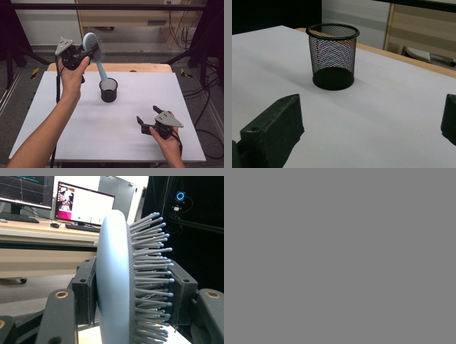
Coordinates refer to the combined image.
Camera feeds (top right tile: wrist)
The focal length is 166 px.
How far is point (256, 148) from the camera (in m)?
0.061
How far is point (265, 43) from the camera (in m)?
0.470
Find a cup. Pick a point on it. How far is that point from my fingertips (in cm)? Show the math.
Where the fingertips would meet: at (370, 100), depth: about 11.2 cm
Cup: at (332, 57), depth: about 26.9 cm
Ahead = object depth - fingertip depth = 26.9 - 11.2 = 15.7 cm
Right of the fingertips: about -4.8 cm
Down from the fingertips: about -6.1 cm
Straight-line distance = sqrt(ahead^2 + right^2 + down^2) = sqrt(15.7^2 + (-4.8)^2 + (-6.1)^2) = 17.5 cm
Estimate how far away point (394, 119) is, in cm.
25.4
